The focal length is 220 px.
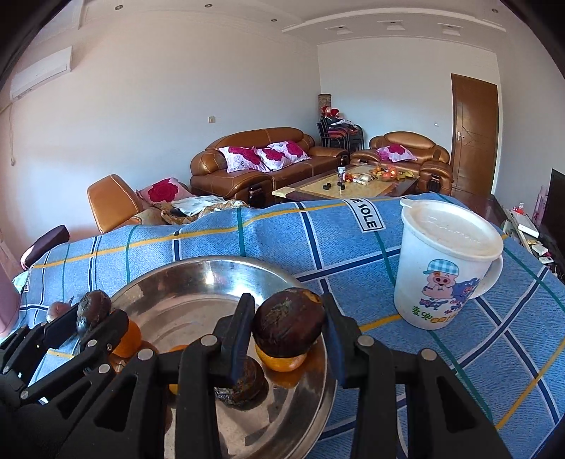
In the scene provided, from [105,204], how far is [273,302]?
1298 mm

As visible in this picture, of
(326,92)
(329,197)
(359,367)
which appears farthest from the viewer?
(326,92)

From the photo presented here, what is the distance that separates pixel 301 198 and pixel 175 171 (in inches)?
67.47

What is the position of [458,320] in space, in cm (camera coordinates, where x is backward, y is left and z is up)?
(-15.6, -17.6, -7.8)

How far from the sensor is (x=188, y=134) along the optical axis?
2170 mm

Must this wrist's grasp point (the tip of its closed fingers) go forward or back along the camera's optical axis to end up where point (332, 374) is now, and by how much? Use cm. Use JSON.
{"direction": "back", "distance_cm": 1.9}

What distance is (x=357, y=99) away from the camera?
3.24 m

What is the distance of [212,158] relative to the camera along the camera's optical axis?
2.19 m

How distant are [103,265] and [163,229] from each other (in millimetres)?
108

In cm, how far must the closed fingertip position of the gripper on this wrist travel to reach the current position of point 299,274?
10.3

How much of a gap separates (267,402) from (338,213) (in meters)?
0.21

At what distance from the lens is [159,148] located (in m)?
1.97

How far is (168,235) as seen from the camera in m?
0.24

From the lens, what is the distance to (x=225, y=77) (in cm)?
219.9

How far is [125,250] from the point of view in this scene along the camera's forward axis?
22.8 centimetres

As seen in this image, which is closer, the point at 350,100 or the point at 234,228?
the point at 234,228

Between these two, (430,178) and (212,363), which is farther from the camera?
(430,178)

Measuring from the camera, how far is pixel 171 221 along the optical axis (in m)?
1.05

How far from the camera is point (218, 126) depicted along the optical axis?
2429mm

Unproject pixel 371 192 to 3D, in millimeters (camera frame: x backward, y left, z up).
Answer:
(-1409, -608, 355)

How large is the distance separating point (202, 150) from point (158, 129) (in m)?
0.66

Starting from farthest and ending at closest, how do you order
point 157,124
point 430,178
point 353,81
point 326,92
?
point 326,92 → point 353,81 → point 430,178 → point 157,124

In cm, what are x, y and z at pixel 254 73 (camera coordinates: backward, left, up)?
(-246.7, 45.8, 251.9)

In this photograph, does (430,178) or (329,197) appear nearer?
(329,197)

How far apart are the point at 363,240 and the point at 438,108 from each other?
3.99 metres

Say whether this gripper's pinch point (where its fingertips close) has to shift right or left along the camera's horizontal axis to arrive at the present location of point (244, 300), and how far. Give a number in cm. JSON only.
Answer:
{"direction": "left", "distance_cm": 2.1}

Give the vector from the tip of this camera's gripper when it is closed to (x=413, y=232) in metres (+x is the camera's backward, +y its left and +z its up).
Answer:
(-0.011, -0.094, 0.045)
